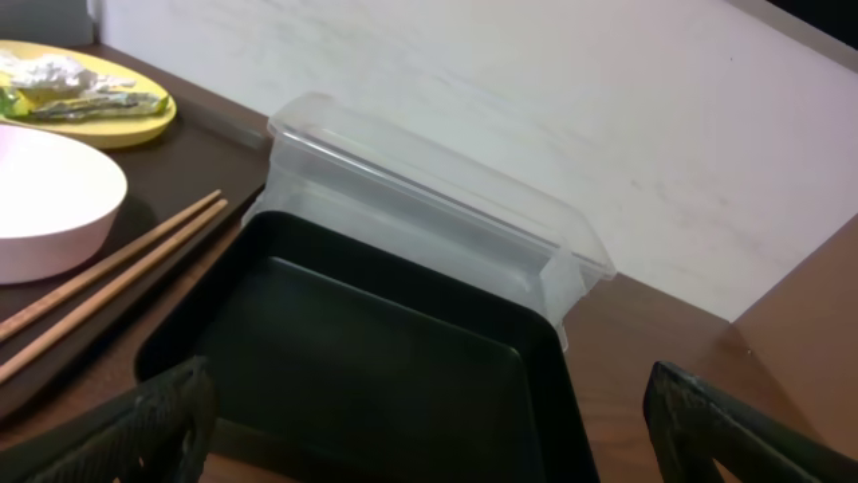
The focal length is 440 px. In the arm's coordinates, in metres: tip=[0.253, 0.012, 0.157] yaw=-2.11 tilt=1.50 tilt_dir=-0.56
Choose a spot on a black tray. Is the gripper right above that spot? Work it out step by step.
Black tray: pixel (376, 362)
Going straight down, the gripper lands: below the image
Offset right in the image: about 0.021 m
Offset up in the image: about 0.168 m
Image right, in the arm's axes = (cos(yaw), sin(yaw)) = (cos(-2.11), sin(-2.11)) = (-0.513, -0.858)
Image up, in the arm's axes = (-sin(yaw), cos(yaw)) = (0.858, -0.513)
Move = offset right * image right + offset up * image up = 0.021 * (-0.513, -0.858) + 0.168 * (0.858, -0.513) = (0.133, -0.104) m
New position = tip + move = (0.253, 0.012) + (0.133, -0.104) = (0.386, -0.092) m
Distance to move = sqrt(0.133^2 + (-0.104)^2) = 0.169 m
Lined up (within 0.02 m)? 0.169 >= 0.02, so no
